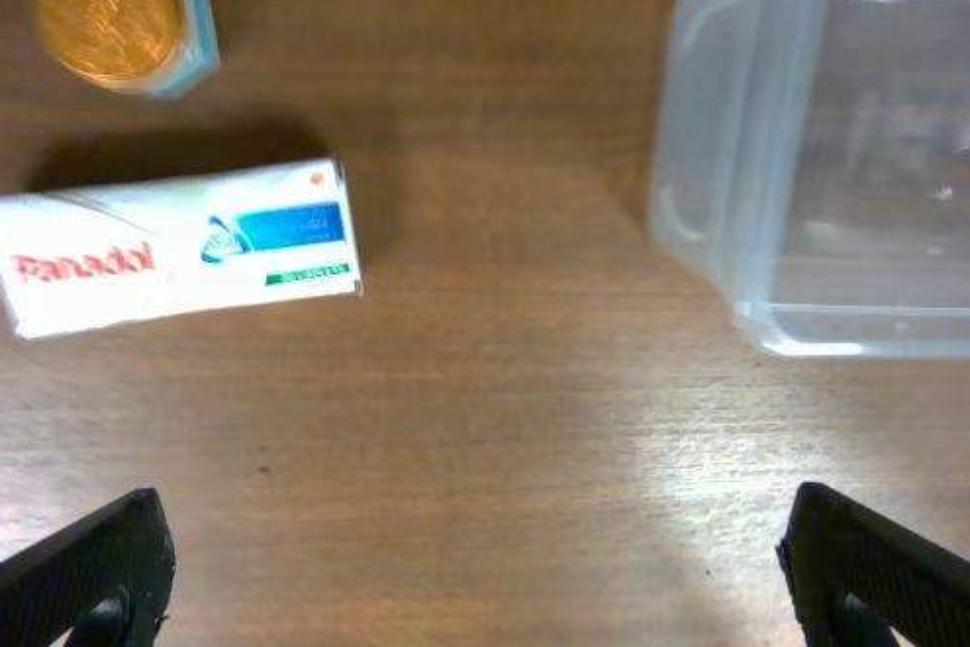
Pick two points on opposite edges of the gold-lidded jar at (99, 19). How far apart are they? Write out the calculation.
Real size ≈ 5.3 cm
Edges: (34, 19), (214, 19)
Size in the image = 214 - 34 = 180 px
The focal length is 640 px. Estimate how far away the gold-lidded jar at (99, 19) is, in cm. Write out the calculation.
Distance from the camera = focal length · real size / size in the image = 640 · 5.3 / 180 = 18.8 cm
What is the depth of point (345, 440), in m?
0.284
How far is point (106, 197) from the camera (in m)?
0.212
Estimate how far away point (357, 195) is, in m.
0.253
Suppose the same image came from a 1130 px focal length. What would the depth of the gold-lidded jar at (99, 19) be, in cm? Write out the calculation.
Distance from the camera = focal length · real size / size in the image = 1130 · 5.3 / 180 = 33.3 cm
